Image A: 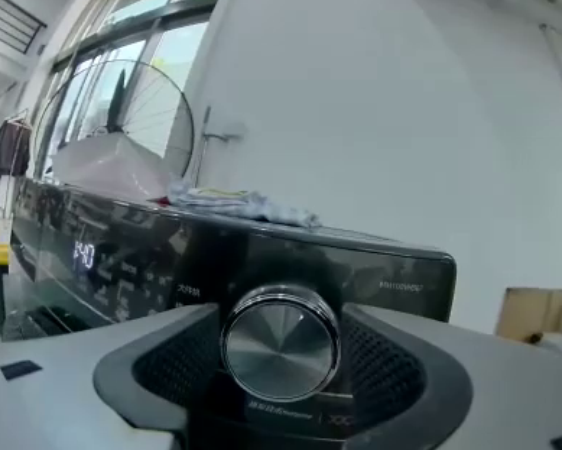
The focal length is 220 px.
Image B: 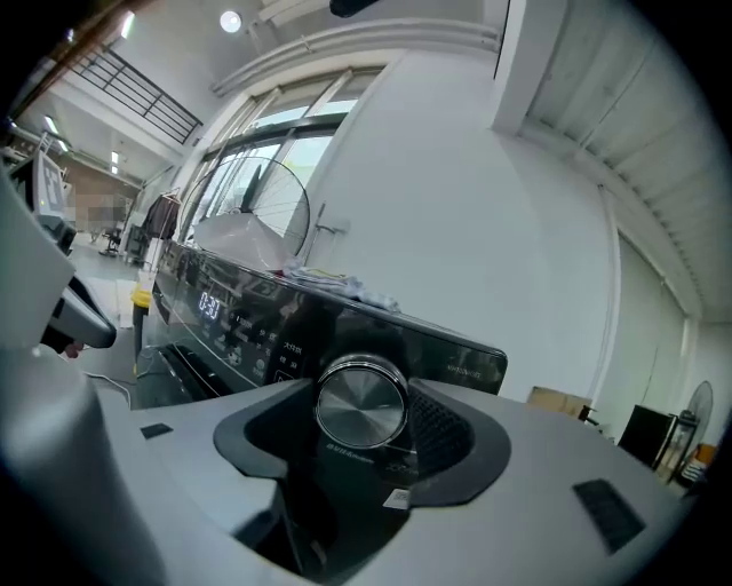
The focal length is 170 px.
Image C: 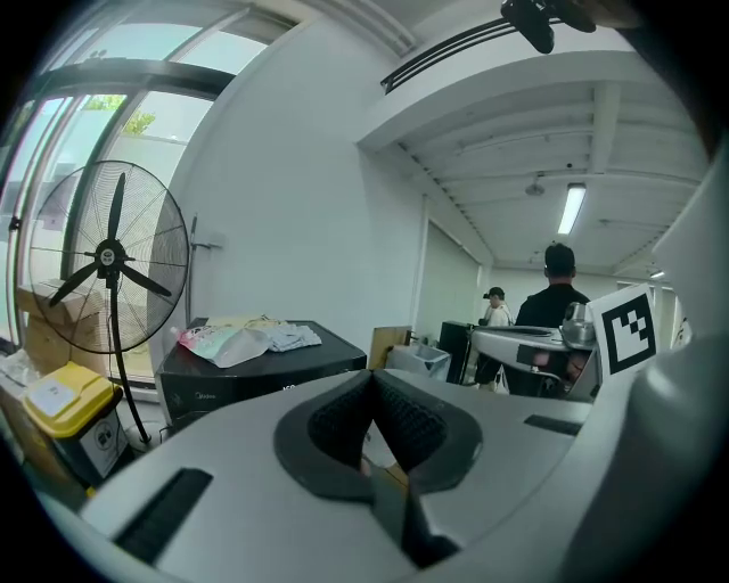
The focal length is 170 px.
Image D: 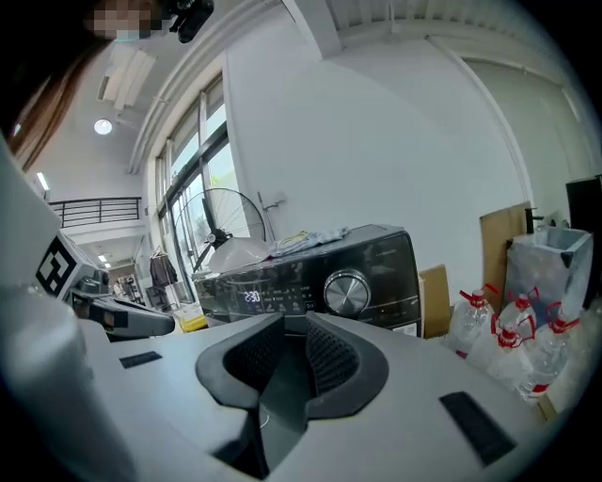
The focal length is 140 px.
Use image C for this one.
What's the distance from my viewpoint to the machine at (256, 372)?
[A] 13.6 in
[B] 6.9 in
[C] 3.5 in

[A] 13.6 in

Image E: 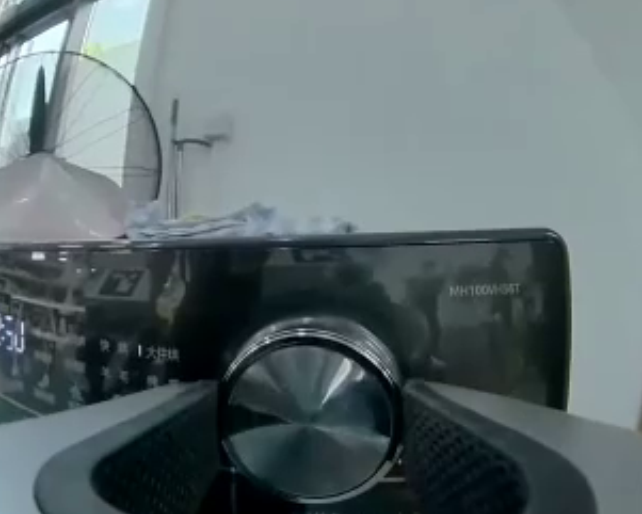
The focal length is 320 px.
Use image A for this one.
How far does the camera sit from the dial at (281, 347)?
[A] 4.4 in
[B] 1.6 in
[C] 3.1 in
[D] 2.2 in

[A] 4.4 in

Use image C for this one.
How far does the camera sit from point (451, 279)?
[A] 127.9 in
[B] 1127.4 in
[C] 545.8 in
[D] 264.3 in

[A] 127.9 in

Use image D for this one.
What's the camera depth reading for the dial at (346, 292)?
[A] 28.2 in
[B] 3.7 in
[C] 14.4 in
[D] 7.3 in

[D] 7.3 in

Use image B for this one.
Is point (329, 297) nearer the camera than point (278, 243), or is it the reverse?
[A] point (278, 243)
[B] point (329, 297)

[B] point (329, 297)

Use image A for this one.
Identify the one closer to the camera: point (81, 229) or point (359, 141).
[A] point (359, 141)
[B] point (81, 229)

[B] point (81, 229)

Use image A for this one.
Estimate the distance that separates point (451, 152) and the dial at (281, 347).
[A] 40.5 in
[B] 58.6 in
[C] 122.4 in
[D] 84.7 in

[A] 40.5 in

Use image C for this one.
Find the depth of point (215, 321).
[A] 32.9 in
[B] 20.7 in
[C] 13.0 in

[B] 20.7 in

